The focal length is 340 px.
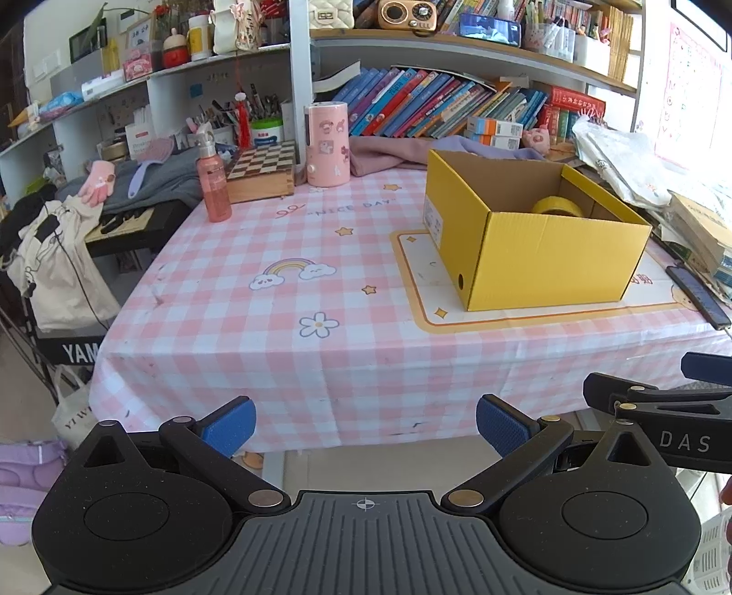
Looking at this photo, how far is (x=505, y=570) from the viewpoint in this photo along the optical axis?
4.0 cm

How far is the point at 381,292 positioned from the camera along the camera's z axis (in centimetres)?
38.1

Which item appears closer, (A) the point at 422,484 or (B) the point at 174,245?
(B) the point at 174,245

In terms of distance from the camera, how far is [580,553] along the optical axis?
39 millimetres

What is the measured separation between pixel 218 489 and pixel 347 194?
589 mm

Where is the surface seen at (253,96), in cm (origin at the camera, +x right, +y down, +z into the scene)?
(-33.0, -63.2, 80.1)

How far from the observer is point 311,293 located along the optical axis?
379 millimetres

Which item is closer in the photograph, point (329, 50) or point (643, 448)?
point (643, 448)

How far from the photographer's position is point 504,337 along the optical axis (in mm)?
329

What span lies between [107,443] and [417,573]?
86 mm

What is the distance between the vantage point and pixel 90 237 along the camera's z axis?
1.650ft

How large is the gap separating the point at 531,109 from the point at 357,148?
0.52 metres

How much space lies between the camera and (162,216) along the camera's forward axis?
53.3 centimetres

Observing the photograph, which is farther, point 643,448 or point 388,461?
point 388,461

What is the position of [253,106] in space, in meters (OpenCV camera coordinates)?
(-0.325, -0.593, 0.799)

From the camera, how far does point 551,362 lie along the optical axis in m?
0.34

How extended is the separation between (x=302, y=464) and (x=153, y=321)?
29.45 inches

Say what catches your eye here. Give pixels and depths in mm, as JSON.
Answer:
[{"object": "pink sticker-covered cylinder", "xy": [326, 145], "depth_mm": 568}, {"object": "yellow tape roll", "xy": [557, 207], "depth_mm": 395}, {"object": "chessboard box", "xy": [261, 170], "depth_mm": 575}, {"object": "pink pump bottle", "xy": [214, 188], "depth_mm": 485}, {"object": "yellow cardboard box", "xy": [545, 256], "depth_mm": 312}]
